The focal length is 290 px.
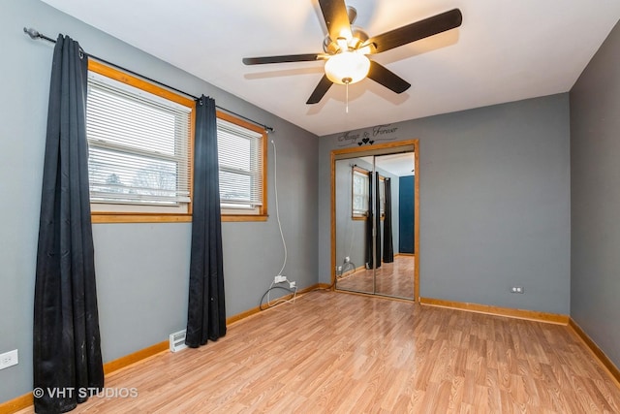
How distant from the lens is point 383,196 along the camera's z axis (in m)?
4.99

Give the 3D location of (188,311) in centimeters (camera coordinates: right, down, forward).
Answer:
(-113, 97, 271)

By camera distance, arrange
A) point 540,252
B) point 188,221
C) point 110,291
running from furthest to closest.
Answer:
point 540,252, point 188,221, point 110,291

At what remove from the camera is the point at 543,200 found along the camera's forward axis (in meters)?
3.38

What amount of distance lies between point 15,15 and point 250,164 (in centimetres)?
220

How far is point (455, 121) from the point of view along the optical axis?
12.7 ft

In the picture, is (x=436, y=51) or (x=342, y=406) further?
(x=436, y=51)

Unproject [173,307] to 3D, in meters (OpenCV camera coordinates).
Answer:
(-1.24, 0.92, 2.66)

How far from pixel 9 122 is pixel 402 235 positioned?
15.3 ft

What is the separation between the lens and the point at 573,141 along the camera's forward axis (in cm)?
318

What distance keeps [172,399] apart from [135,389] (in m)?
0.34

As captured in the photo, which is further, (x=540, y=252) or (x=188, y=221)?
(x=540, y=252)

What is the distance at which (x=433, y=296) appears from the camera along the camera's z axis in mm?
3971

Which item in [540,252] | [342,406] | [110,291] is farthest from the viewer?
[540,252]

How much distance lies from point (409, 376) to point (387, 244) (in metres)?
2.93

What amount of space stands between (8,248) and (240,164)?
2.11 metres

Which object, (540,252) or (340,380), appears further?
(540,252)

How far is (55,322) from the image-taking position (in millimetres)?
1846

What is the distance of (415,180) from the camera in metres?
4.18

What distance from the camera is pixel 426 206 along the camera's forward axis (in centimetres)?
407

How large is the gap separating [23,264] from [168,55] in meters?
1.90

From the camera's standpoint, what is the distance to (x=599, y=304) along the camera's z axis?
2463 mm

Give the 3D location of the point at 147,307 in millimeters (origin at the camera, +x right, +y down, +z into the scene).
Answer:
(-1366, 848, 2465)
